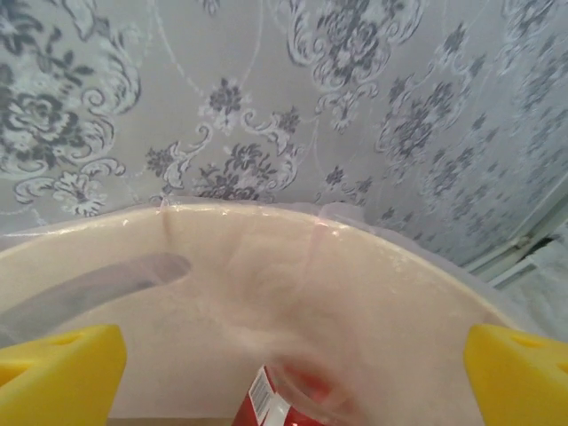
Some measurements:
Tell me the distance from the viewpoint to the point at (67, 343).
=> 7.8 cm.
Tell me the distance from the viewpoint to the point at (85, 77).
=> 9.9 cm.
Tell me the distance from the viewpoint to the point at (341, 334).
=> 18.3 cm.
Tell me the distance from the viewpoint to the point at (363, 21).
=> 13.2 cm.
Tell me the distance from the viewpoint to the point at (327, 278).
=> 16.7 cm.
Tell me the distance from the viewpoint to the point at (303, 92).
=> 14.2 cm.
